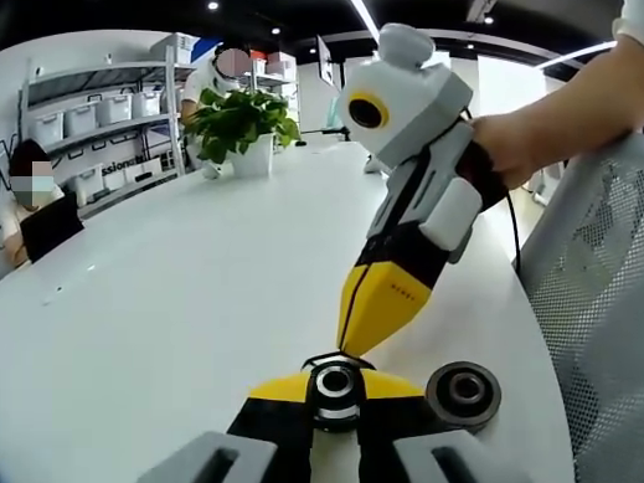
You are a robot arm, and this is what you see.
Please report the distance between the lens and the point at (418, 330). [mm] 168 millimeters
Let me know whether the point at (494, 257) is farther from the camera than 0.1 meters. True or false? true
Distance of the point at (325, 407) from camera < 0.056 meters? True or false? false
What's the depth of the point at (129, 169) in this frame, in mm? 1875 millimeters
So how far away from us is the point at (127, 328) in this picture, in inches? 7.3 inches
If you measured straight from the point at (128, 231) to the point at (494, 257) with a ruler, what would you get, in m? 0.643 meters
